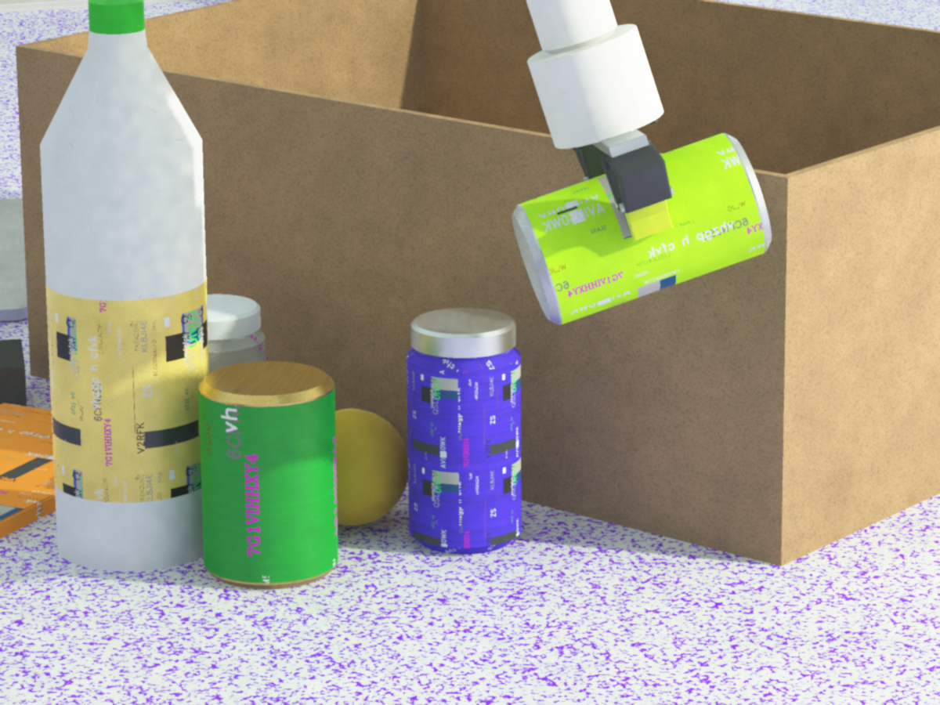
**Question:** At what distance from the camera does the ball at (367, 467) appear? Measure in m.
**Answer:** 1.97 meters.

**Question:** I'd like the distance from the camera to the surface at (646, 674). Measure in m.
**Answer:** 1.78 meters.

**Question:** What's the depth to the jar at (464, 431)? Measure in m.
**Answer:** 1.93 meters.

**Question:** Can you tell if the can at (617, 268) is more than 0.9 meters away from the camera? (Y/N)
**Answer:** Y.

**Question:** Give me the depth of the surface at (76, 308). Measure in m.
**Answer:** 1.90 meters.

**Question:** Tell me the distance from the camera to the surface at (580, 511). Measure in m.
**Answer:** 2.02 meters.

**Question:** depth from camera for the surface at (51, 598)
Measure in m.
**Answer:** 1.89 meters.

